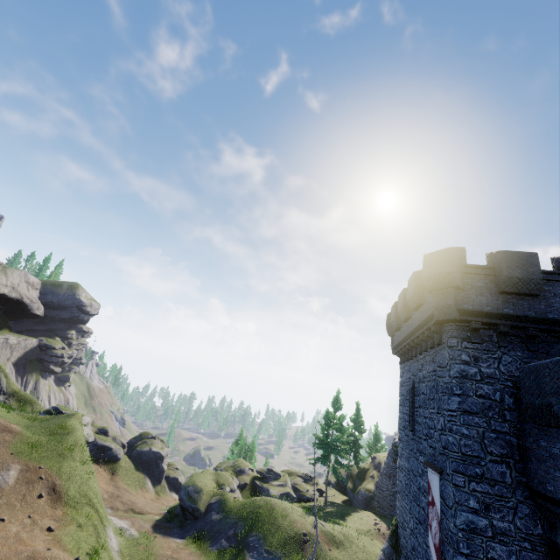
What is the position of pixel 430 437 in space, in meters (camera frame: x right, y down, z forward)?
(6.86, 7.17, 12.72)

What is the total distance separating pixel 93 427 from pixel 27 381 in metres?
39.6

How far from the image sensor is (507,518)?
30.7 ft

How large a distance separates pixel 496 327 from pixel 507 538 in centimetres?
710

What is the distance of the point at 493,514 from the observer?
31.0ft

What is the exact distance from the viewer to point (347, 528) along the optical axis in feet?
80.7

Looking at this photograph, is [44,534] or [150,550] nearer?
[44,534]

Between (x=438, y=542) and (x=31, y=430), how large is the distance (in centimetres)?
2526

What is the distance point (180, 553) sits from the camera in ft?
64.5

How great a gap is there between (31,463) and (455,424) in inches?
897

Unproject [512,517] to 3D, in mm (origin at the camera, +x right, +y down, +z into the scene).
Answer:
(7746, 7921, 9336)

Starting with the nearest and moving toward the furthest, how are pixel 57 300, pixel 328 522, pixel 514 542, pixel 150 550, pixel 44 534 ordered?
1. pixel 514 542
2. pixel 44 534
3. pixel 150 550
4. pixel 328 522
5. pixel 57 300

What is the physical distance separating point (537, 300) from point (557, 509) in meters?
7.05

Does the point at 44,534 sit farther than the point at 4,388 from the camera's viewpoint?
No

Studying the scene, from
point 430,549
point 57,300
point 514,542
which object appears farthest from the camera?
point 57,300

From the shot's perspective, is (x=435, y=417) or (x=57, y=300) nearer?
(x=435, y=417)

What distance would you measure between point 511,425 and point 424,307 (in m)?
5.64

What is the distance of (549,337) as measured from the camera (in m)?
11.2

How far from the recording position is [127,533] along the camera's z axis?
21.3 m

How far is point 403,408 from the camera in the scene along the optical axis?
1811 cm

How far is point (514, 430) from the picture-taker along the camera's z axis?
403 inches

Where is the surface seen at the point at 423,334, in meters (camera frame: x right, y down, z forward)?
(7.57, 2.88, 14.73)

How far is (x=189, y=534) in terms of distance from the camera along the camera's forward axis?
22609mm
